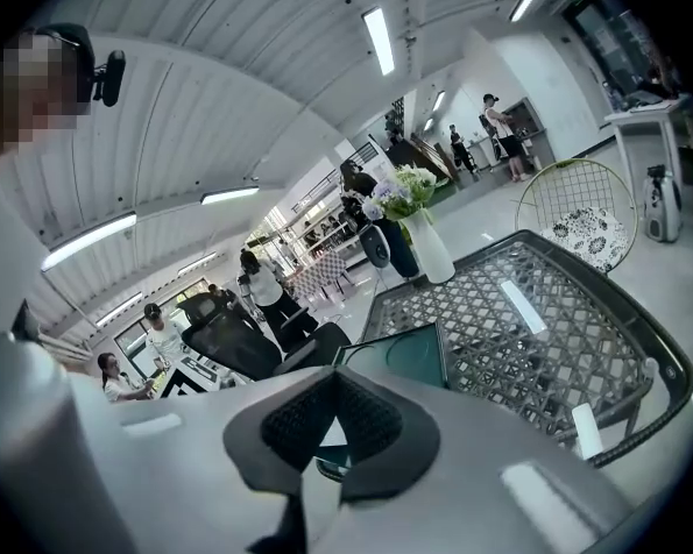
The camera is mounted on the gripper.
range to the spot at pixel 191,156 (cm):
145.3
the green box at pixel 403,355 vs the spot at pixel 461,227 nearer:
green box at pixel 403,355
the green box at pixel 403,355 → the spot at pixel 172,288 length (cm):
581.5
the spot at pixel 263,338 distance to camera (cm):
107.9
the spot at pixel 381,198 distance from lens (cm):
42.3
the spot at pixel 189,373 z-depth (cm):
14.3
